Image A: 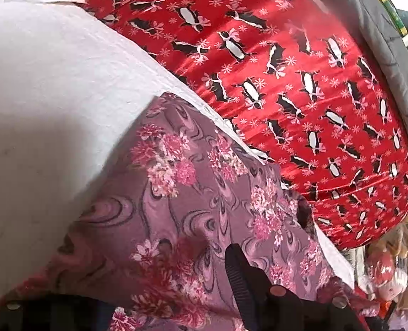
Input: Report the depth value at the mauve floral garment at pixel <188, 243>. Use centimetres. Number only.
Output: 13
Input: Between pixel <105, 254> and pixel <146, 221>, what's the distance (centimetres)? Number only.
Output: 3
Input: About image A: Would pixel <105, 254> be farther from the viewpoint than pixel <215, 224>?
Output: No.
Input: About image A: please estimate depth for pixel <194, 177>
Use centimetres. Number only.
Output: 16
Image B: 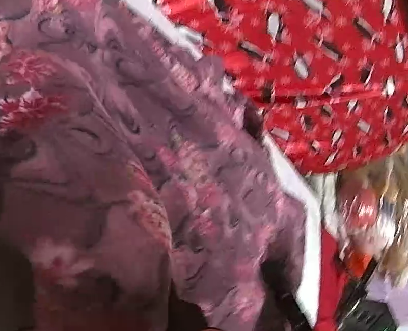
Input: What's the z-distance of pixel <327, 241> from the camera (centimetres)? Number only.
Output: 78
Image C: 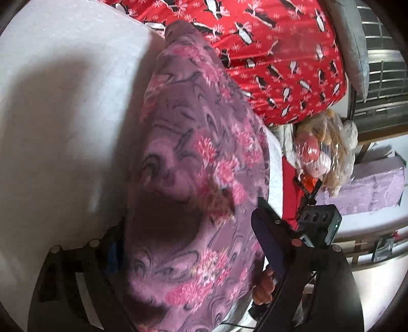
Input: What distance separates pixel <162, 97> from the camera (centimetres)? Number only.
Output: 9
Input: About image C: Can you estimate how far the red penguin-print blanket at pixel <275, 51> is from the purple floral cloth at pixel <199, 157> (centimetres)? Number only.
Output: 30
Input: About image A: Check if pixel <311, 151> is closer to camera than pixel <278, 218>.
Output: No.
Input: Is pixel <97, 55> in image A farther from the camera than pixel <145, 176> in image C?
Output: Yes.
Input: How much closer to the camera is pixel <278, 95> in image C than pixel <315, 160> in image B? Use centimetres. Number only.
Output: 30
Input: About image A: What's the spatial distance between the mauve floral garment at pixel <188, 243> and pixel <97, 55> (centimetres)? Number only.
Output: 22
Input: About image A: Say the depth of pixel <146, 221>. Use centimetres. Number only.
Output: 11
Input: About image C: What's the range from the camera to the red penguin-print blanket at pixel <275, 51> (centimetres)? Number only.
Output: 22
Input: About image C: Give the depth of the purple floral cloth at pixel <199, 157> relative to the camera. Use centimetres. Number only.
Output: 9
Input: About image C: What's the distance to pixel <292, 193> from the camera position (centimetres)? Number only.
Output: 55
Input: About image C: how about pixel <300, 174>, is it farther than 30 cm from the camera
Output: Yes.
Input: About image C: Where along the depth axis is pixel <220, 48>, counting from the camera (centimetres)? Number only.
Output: 24
